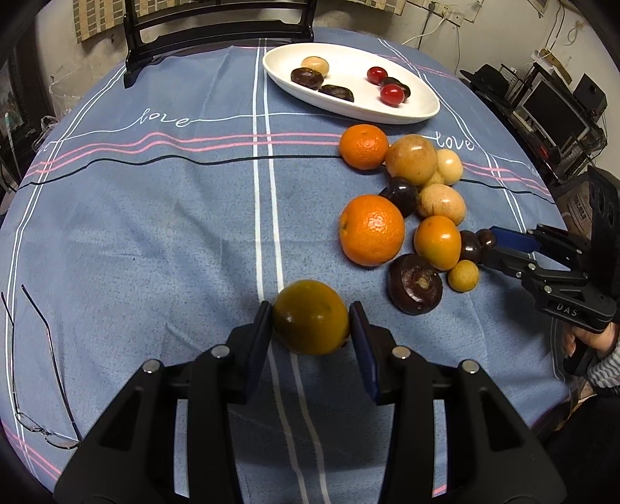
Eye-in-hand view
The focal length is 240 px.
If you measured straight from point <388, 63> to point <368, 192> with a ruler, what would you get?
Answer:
about 12.4 in
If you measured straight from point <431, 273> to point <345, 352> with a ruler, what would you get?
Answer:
about 3.1 in
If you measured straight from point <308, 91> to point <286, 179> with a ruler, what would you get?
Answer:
about 4.1 in
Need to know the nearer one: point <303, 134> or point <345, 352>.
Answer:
point <345, 352>
